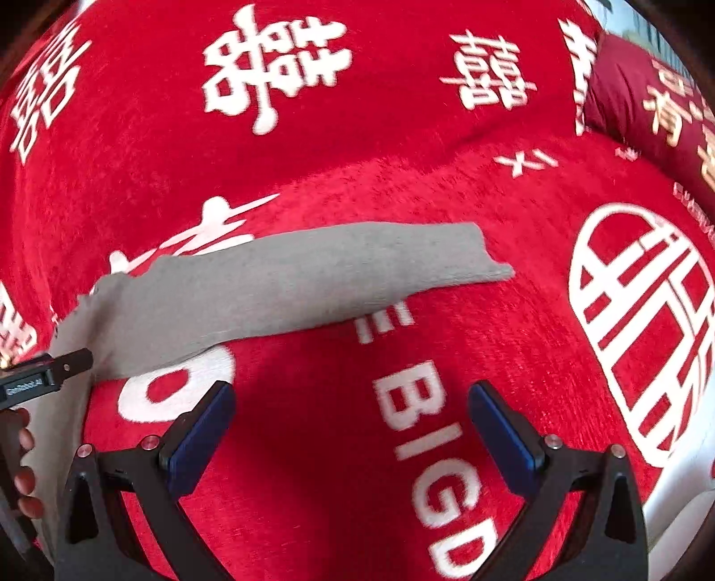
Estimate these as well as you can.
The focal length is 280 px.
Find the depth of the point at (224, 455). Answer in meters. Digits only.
0.132
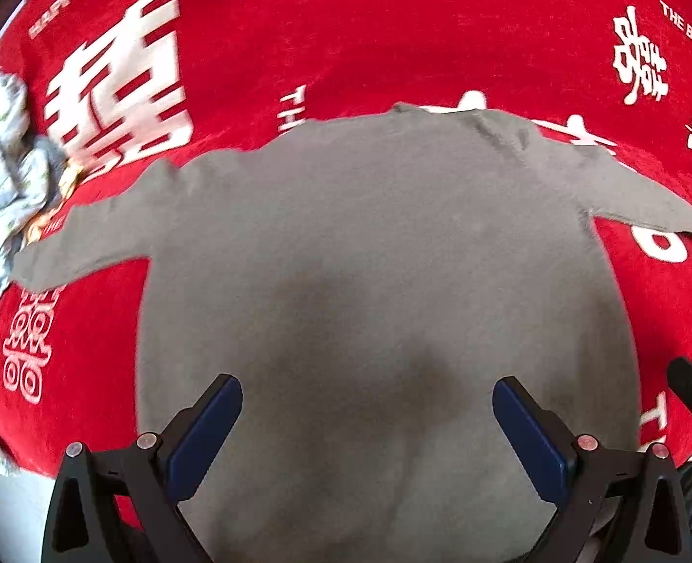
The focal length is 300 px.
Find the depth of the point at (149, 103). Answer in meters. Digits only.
0.322
